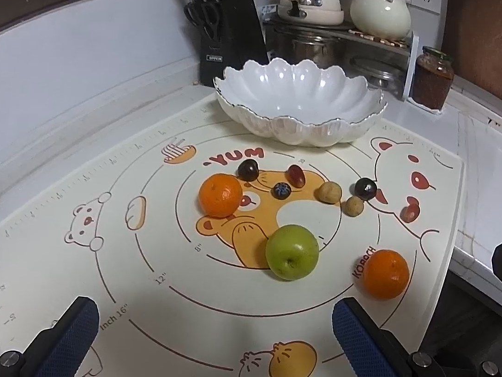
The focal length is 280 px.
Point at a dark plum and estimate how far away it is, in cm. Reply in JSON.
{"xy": [364, 187], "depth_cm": 30.6}
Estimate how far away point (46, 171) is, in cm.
42.1
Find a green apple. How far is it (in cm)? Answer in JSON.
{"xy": [292, 252], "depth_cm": 23.2}
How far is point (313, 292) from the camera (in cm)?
24.4
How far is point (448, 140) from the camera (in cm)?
41.4
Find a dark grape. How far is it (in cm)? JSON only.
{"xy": [247, 170], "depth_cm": 34.3}
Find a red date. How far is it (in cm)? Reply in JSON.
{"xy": [410, 211], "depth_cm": 27.9}
